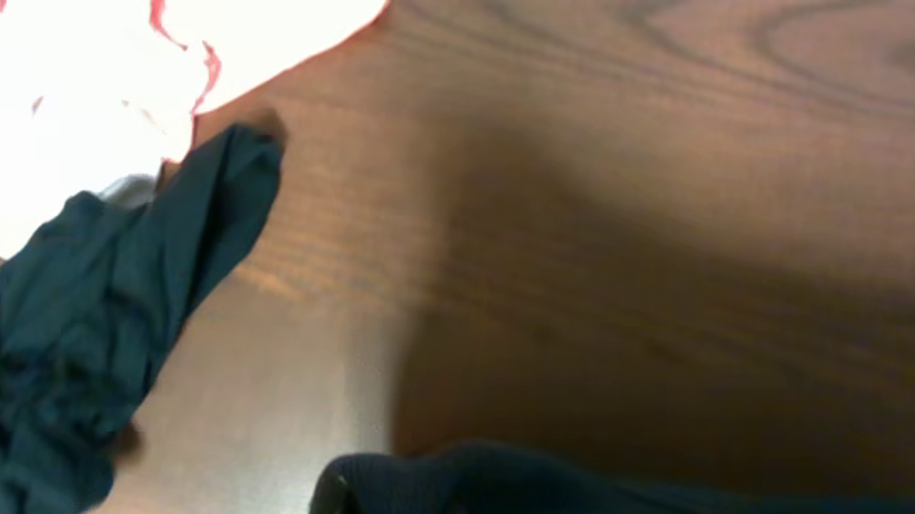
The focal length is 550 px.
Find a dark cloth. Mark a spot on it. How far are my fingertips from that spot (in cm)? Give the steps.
Where the fingertips would meet: at (382, 497), depth ~ 9.5 cm
Dark cloth: at (68, 321), depth ~ 33.7 cm
Ahead = object depth - fingertip depth = 33.7 - 9.5 = 24.2 cm
Right of the fingertips ~ -19.7 cm
Down from the fingertips ~ -2.3 cm
Distance = sqrt(ahead**2 + right**2 + down**2) = sqrt(24.2**2 + (-19.7)**2 + (-2.3)**2) = 31.3 cm
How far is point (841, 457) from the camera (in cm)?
36.6
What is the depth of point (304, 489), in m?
0.37
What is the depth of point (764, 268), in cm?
38.2
